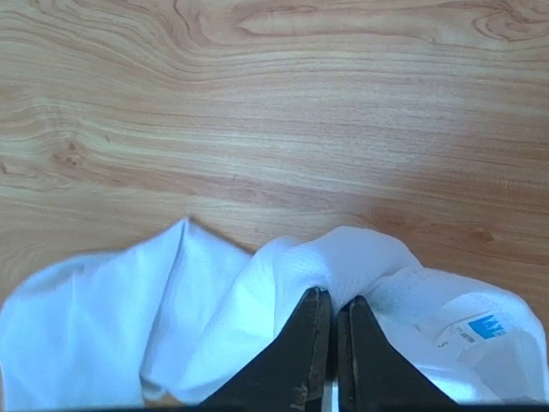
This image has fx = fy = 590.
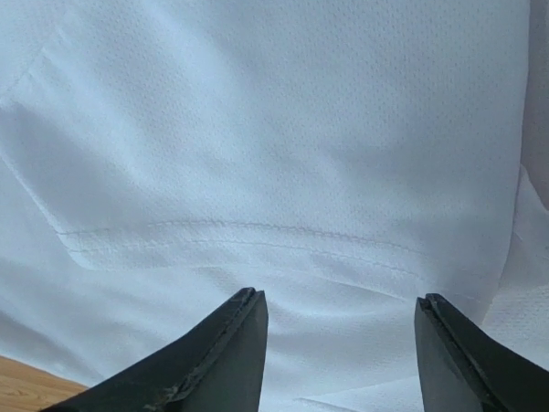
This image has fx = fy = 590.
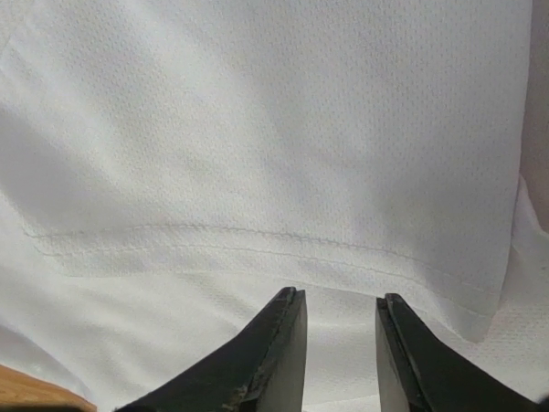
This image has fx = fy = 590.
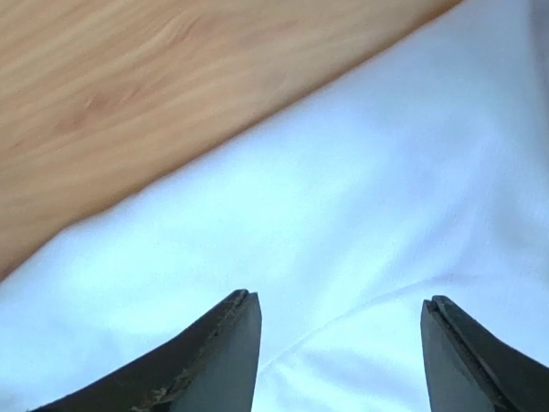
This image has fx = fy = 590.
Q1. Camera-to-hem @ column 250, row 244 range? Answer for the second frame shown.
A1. 194 millimeters.

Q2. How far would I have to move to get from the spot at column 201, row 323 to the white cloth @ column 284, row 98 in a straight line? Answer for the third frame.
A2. Around 106 millimeters.

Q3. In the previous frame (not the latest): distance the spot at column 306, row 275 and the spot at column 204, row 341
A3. It comes to 67 millimeters.

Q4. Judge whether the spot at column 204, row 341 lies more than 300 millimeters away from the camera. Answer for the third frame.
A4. no

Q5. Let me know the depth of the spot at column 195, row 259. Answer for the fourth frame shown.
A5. That's 261 millimeters.

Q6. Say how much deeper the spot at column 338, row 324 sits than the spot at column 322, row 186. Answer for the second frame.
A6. Something like 29 millimeters.

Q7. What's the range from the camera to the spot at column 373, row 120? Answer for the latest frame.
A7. It's 181 millimeters away.

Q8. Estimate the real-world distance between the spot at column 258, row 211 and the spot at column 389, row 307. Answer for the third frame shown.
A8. Roughly 66 millimeters in a straight line.

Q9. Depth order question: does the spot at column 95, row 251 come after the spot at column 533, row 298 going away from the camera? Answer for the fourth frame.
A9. yes

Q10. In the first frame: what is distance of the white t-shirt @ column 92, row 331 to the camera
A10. Roughly 409 millimeters.

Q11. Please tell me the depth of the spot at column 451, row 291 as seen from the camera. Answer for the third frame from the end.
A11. Roughly 170 millimeters from the viewpoint.

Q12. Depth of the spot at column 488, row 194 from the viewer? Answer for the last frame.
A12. Approximately 175 millimeters.

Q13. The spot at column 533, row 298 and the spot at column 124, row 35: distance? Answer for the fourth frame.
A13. It's about 166 millimeters.

